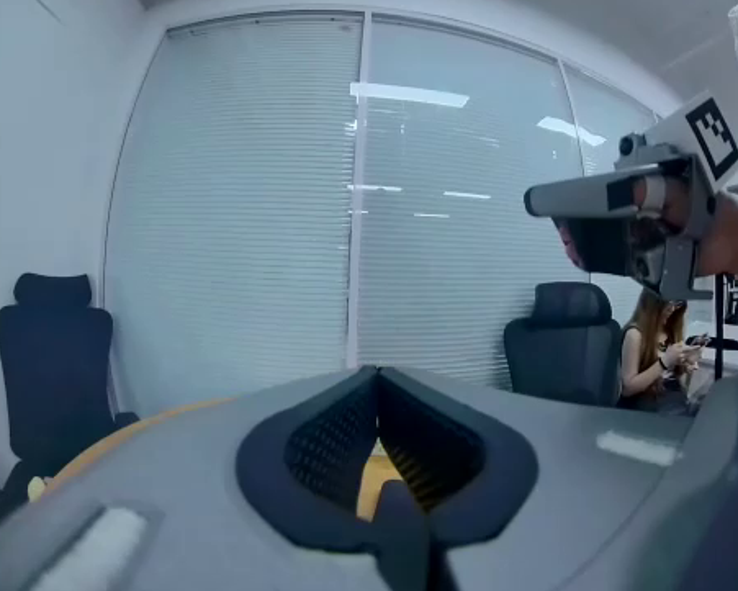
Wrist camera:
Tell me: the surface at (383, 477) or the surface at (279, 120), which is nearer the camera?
It's the surface at (383, 477).

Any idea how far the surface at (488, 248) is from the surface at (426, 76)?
About 78.4cm.

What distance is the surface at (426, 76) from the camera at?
Approximately 77.7cm.

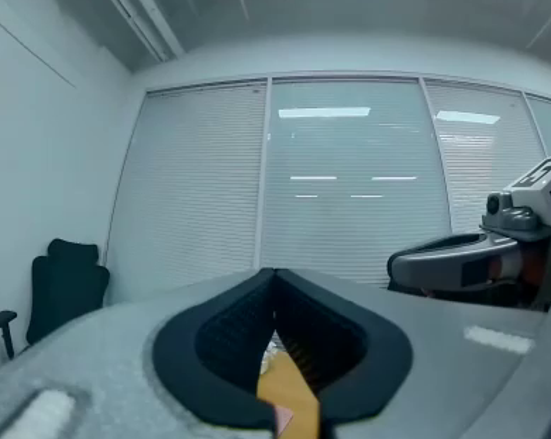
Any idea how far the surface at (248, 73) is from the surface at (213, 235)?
About 116.8cm.

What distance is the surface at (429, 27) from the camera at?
Approximately 112.0cm.

